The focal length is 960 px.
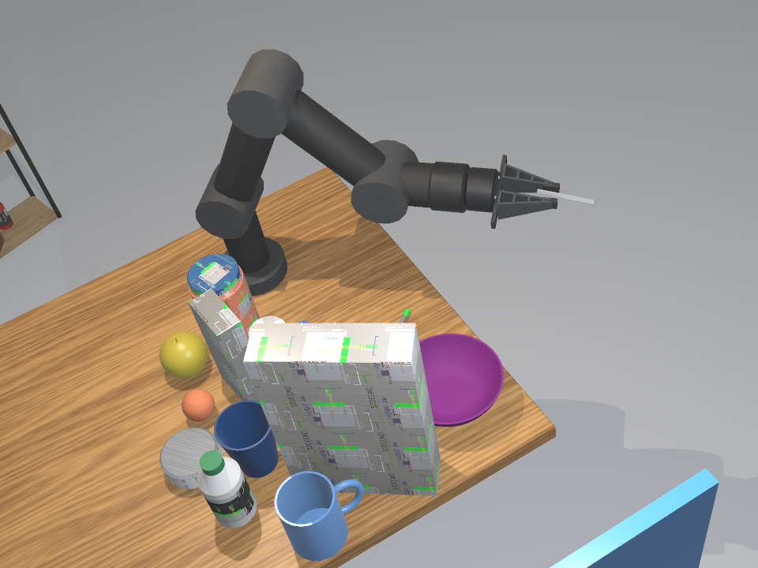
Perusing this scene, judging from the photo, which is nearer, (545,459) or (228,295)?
(228,295)

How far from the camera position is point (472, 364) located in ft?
4.59

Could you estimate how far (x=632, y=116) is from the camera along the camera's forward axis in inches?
120.65

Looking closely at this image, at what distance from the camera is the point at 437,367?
1412 millimetres

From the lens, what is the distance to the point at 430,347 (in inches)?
55.42

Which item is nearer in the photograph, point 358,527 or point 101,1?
point 358,527

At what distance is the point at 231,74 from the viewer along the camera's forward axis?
3.53 m

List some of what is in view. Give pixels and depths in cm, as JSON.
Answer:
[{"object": "box", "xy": [224, 341], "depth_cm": 130.8}, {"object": "bowl", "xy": [460, 378], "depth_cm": 140.1}]

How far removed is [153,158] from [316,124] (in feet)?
6.89

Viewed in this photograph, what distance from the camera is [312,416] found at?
1169 mm

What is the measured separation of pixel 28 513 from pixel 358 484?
490 mm

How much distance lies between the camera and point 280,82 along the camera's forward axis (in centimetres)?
126.7

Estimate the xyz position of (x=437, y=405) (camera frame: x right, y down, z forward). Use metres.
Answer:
(0.084, 0.174, 1.376)

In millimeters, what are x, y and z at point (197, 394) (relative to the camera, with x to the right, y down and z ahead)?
(-264, 161, 1395)

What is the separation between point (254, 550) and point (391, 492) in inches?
7.72

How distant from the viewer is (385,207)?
1.36 metres

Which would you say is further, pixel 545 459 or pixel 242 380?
pixel 545 459

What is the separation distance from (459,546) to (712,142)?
1.52 m
